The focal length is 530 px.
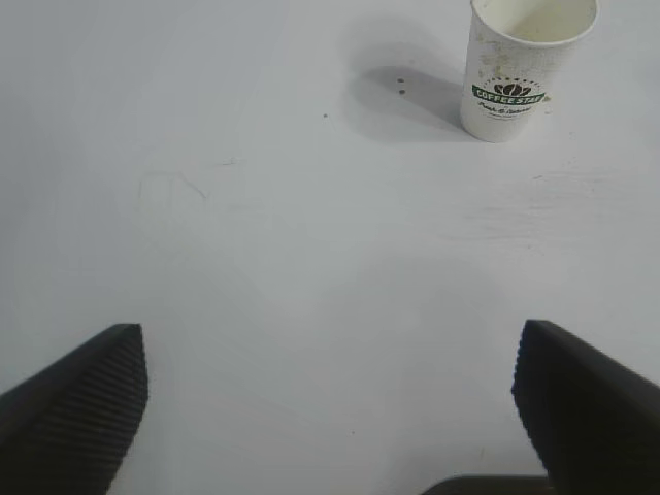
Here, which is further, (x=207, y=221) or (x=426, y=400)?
(x=207, y=221)

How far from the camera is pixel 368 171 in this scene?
454 millimetres

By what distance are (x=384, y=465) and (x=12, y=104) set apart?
449 millimetres

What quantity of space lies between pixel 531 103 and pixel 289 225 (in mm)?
217

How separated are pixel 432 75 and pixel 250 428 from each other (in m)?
0.353

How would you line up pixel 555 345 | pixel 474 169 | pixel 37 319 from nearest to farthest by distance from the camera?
1. pixel 555 345
2. pixel 37 319
3. pixel 474 169

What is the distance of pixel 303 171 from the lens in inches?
17.90

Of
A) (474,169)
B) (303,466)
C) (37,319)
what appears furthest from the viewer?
(474,169)

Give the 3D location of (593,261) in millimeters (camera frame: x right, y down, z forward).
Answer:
(197, 21, 410)

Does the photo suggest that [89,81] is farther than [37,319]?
Yes

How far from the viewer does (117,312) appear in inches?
15.45

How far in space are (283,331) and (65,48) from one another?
372 mm

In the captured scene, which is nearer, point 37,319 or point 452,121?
point 37,319

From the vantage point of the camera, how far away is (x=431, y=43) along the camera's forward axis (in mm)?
531

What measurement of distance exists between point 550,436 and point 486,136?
39.0 cm

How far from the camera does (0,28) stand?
1.790ft

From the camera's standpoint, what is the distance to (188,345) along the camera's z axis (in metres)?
0.380

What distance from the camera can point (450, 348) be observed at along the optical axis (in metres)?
0.378

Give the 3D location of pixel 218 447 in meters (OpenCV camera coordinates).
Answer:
(-0.077, 0.138, 0.347)

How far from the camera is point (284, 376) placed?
1.208ft

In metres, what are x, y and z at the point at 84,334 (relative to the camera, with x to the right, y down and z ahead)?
(-0.181, 0.072, 0.385)

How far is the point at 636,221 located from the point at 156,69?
447 mm

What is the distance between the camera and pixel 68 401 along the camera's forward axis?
9.0cm
